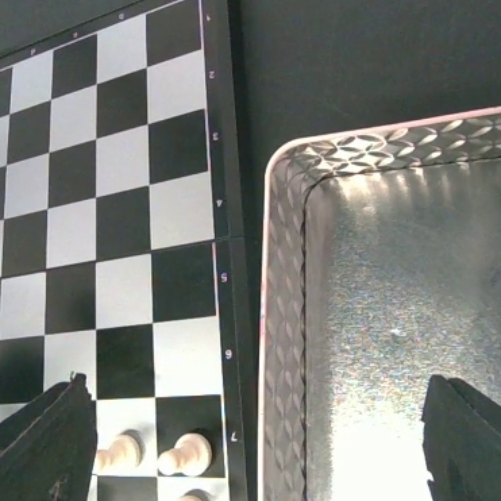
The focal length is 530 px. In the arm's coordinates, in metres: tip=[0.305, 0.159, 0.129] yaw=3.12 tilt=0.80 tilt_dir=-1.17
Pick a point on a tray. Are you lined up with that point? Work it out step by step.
Tray: at (493, 249)
Spot straight below the gripper: (378, 384)
Offset right in the image: about 0.045 m
Offset up in the image: about 0.048 m
Image right, in the arm's axes = (cos(yaw), sin(yaw)) = (cos(3.12), sin(3.12)) = (-1.000, 0.022)
Image up, in the arm's axes = (-sin(yaw), cos(yaw)) = (-0.022, -1.000)
Move = offset right * image right + offset up * image up = 0.045 * (-1.000, 0.022) + 0.048 * (-0.022, -1.000) = (-0.046, -0.047) m
Goal = tip + move = (0.305, 0.159) + (-0.046, -0.047) = (0.259, 0.112) m
Distance to move = sqrt((-0.046)^2 + (-0.047)^2) = 0.066 m
Lined up (within 0.02 m)? 0.066 >= 0.02, so no
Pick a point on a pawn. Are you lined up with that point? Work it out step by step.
Pawn: at (189, 458)
Spot straight below the gripper: (378, 384)
Offset right in the image: about -0.069 m
Offset up in the image: about -0.029 m
Image right, in the arm's axes = (cos(yaw), sin(yaw)) = (cos(3.12), sin(3.12)) = (-1.000, 0.022)
Image up, in the arm's axes = (-sin(yaw), cos(yaw)) = (-0.022, -1.000)
Move = offset right * image right + offset up * image up = -0.069 * (-1.000, 0.022) + (-0.029) * (-0.022, -1.000) = (0.070, 0.027) m
Goal = tip + move = (0.305, 0.159) + (0.070, 0.027) = (0.375, 0.186) m
Distance to move = sqrt(0.070^2 + 0.027^2) = 0.075 m
Lined up (within 0.02 m)? 0.075 >= 0.02, so no
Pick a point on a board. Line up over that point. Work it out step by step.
Board: at (51, 230)
Spot straight below the gripper: (378, 384)
Offset right in the image: about -0.158 m
Offset up in the image: about 0.073 m
Image right, in the arm's axes = (cos(yaw), sin(yaw)) = (cos(3.12), sin(3.12)) = (-1.000, 0.022)
Image up, in the arm's axes = (-sin(yaw), cos(yaw)) = (-0.022, -1.000)
Move = offset right * image right + offset up * image up = -0.158 * (-1.000, 0.022) + 0.073 * (-0.022, -1.000) = (0.156, -0.076) m
Goal = tip + move = (0.305, 0.159) + (0.156, -0.076) = (0.461, 0.083) m
Distance to move = sqrt(0.156^2 + (-0.076)^2) = 0.174 m
Lined up already (within 0.02 m)? 0.174 >= 0.02, so no
